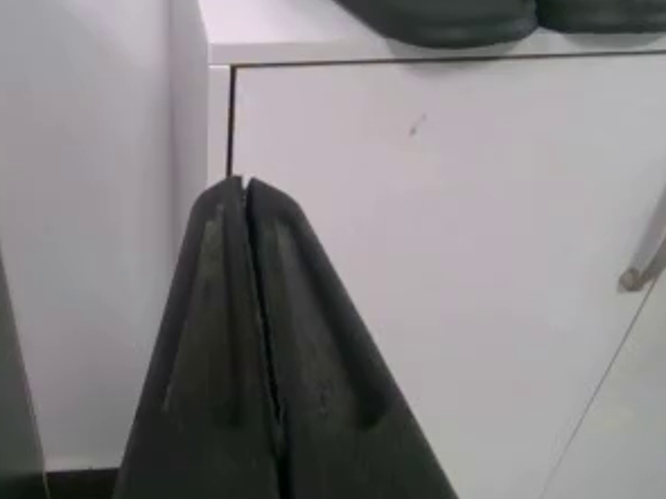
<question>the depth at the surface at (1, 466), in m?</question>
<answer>about 0.686 m</answer>
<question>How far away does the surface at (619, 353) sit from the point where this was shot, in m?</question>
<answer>about 0.554 m</answer>
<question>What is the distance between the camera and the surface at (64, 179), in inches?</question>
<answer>about 26.6 in</answer>
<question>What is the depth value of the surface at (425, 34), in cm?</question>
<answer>about 34.9 cm</answer>
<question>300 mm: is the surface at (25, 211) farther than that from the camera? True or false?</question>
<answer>true</answer>
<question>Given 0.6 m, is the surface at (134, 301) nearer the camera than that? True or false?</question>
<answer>false</answer>
